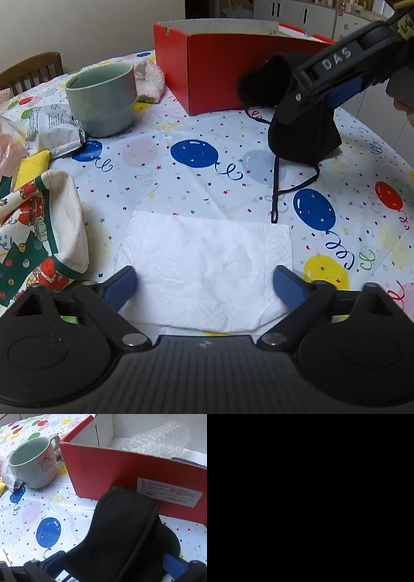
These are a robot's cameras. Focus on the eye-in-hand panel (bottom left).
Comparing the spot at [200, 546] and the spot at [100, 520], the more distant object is the spot at [200, 546].
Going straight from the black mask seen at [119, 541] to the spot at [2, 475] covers 29.7 centimetres.
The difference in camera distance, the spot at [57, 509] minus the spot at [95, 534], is 10.7 centimetres.
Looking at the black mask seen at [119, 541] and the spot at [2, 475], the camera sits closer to the black mask seen at [119, 541].
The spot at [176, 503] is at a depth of 18.9 centimetres.
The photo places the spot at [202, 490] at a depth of 15.1 centimetres.
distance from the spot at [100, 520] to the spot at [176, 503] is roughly 10.7 centimetres
